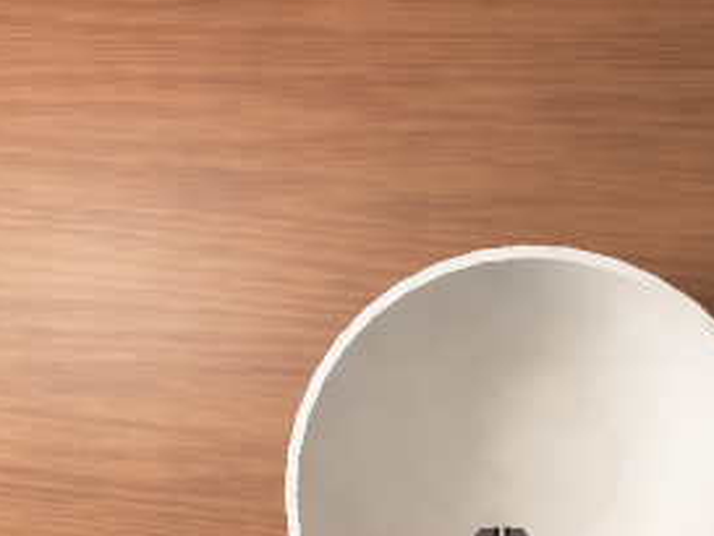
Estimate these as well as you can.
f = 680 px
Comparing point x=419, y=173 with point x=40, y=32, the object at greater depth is point x=40, y=32.
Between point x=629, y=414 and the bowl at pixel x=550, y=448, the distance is 2.6 cm.
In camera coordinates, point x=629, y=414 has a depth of 19.1 cm.
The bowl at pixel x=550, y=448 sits 20.0 cm from the camera.
